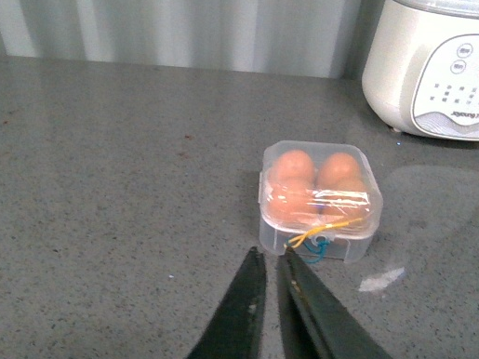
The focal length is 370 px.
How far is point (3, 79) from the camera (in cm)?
61.7
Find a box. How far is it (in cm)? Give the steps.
Position in the image: (319, 190)
Edges: (258, 197), (382, 206)
Size in the image = sqrt((382 - 258)**2 + (206 - 197)**2) = 124 px
Actual size ~ 9.8 cm
Distance from the camera = focal length * actual size / size in the image = 370 * 9.8 / 124 = 29.2 cm
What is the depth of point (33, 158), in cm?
42.0
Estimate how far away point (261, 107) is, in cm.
58.2
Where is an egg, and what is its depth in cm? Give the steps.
Position in the image: (339, 166)
Edges: (317, 177), (356, 161)
Size in the image = sqrt((356 - 317)**2 + (177 - 161)**2) = 42 px
Actual size ~ 3.9 cm
Distance from the camera = focal length * actual size / size in the image = 370 * 3.9 / 42 = 34.4 cm
